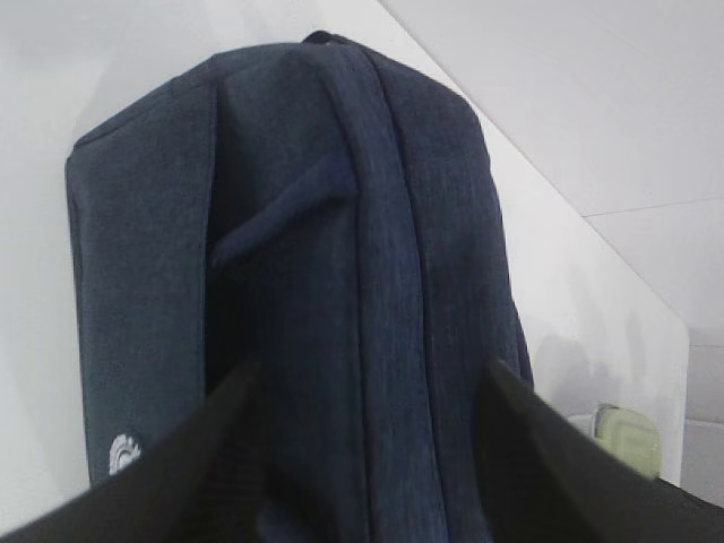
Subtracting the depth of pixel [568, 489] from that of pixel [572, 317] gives 44.2 cm.
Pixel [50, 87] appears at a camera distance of 19.8 cm.
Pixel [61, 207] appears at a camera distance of 19.8 cm.
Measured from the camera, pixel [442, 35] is 38.1 cm away.
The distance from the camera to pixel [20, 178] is 19.0 cm.
